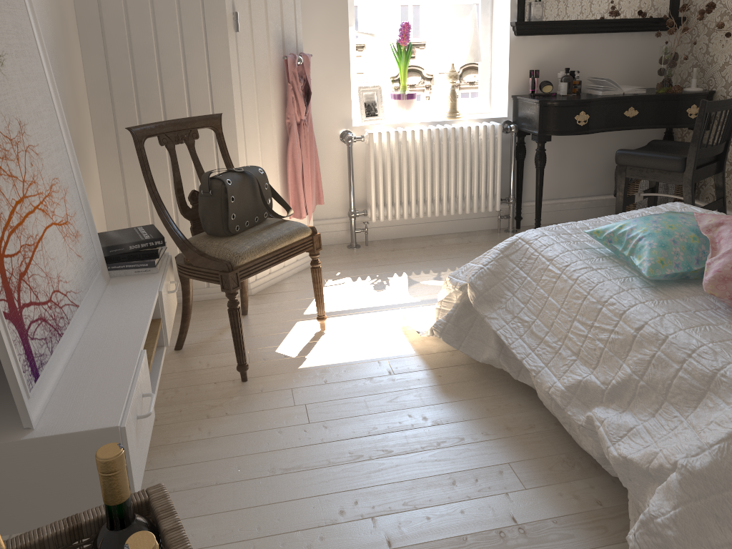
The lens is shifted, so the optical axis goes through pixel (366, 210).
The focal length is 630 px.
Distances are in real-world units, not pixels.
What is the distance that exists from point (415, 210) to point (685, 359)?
2325 millimetres

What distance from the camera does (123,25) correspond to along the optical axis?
2645 mm

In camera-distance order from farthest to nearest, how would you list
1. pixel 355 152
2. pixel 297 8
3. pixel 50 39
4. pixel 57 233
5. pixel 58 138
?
pixel 355 152 → pixel 297 8 → pixel 50 39 → pixel 58 138 → pixel 57 233

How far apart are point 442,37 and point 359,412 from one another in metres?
2.28

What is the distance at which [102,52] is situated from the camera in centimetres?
266

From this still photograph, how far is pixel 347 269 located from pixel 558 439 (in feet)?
5.39

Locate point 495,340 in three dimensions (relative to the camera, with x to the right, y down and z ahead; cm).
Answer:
(44, 44, 214)

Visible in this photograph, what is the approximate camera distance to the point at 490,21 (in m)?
3.88

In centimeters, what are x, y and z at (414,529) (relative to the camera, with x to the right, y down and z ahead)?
(12, 79, 156)

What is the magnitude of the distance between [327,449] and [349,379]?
40cm

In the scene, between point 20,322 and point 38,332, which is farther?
point 38,332

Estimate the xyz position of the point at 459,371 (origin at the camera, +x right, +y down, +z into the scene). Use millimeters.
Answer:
(338, 582, 2288)

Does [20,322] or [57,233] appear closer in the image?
[20,322]

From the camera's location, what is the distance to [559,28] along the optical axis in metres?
3.68

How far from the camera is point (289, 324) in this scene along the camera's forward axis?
271 cm

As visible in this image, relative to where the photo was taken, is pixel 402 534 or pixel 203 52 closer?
pixel 402 534

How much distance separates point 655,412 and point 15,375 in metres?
1.35

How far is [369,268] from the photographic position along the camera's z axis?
11.0ft

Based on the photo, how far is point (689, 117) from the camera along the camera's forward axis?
357cm

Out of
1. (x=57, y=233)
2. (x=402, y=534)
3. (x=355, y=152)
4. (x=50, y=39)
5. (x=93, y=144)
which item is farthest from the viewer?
(x=355, y=152)

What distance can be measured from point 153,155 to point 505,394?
5.88 feet

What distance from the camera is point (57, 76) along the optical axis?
7.38 ft

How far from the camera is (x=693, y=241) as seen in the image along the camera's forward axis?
1.74 m
